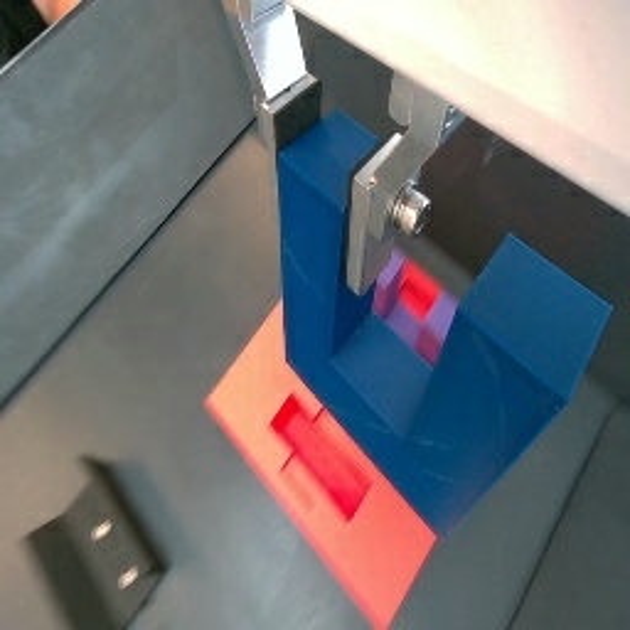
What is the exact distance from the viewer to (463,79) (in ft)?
0.221

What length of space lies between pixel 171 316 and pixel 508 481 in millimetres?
416

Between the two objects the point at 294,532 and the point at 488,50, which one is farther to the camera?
the point at 294,532

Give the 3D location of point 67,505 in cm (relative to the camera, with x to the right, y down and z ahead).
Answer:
(-27.3, 16.3, 43.1)

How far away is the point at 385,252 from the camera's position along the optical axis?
0.131 metres

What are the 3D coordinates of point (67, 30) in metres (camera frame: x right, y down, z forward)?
(-0.298, -0.264, 0.471)

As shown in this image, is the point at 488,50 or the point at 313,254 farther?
the point at 313,254

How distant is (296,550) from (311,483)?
65mm

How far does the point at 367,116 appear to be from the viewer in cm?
47.1

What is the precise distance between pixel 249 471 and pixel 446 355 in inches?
13.74

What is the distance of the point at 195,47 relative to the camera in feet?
1.756

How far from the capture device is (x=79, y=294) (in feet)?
1.635

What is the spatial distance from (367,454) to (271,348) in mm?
235

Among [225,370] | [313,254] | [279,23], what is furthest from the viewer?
[225,370]

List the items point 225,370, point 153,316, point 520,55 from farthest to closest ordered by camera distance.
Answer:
point 153,316 > point 225,370 > point 520,55

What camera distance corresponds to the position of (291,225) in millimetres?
142

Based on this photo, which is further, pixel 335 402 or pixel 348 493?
pixel 348 493

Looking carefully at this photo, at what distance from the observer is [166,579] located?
397 millimetres

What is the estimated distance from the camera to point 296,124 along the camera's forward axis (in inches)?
5.08

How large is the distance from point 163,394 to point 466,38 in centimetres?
45.8

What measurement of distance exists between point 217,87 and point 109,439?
38.6cm

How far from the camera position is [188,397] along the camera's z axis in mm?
457

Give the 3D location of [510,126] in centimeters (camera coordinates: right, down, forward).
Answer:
(3.5, -2.4, 6.6)
